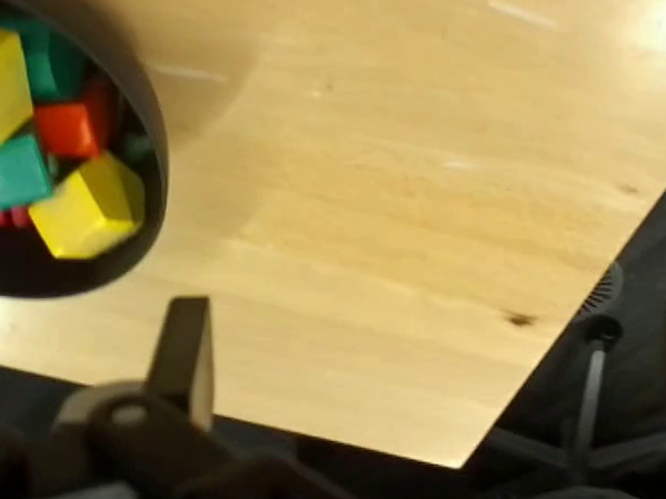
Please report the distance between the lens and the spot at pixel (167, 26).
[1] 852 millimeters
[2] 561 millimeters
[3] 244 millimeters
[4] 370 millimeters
4
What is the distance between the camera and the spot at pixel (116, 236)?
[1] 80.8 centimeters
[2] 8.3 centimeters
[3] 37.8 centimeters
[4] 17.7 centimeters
3
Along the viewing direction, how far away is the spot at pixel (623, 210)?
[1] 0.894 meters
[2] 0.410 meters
2
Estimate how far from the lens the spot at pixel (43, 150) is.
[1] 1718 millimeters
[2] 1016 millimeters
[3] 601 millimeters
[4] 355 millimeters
4
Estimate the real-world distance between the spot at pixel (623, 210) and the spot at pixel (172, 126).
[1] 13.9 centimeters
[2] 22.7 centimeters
2
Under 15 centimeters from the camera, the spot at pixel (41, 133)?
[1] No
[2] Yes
1
